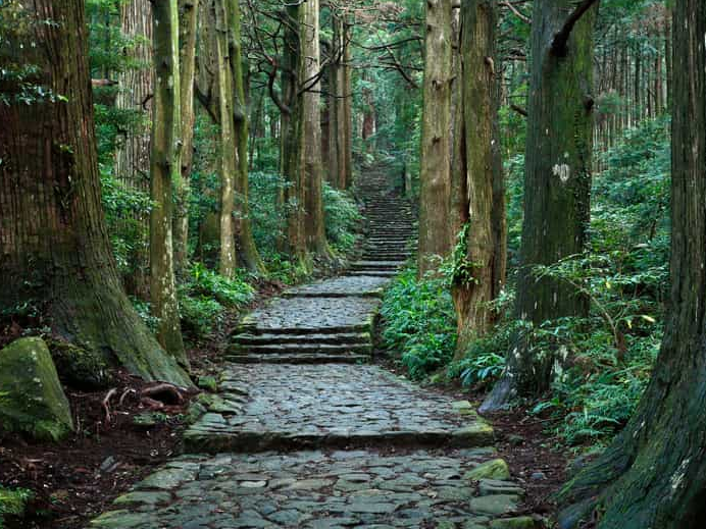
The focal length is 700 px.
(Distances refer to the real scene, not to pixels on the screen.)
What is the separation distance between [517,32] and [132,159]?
1209cm

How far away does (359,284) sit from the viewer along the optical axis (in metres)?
19.7

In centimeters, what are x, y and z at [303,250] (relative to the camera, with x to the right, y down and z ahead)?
(-150, -43, 2142)

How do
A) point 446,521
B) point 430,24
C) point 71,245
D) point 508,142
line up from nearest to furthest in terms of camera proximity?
point 446,521, point 71,245, point 430,24, point 508,142

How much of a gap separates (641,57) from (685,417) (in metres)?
26.3

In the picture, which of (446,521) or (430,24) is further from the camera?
(430,24)

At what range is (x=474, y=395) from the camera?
873 centimetres

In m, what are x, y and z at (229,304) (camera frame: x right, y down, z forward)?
(-2.64, 0.85, 15.02)

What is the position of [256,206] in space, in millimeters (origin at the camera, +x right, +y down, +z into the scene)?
(-2864, -1729, 20935)

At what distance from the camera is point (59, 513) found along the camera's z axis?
4.66 meters

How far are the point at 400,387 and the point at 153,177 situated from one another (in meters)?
4.33

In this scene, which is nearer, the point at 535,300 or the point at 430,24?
the point at 535,300

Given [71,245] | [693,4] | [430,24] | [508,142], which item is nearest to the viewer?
[693,4]

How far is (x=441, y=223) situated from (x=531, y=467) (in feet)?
34.6

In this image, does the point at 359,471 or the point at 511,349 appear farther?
the point at 511,349

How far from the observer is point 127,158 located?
12.0m

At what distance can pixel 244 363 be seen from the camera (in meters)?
12.0

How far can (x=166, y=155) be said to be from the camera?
873cm

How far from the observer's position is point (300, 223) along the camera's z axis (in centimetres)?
2119

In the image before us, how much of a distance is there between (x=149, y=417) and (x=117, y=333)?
105 centimetres

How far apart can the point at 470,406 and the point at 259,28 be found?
16.9 metres

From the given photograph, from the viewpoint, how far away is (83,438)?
599 centimetres

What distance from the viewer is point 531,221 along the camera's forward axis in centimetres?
761
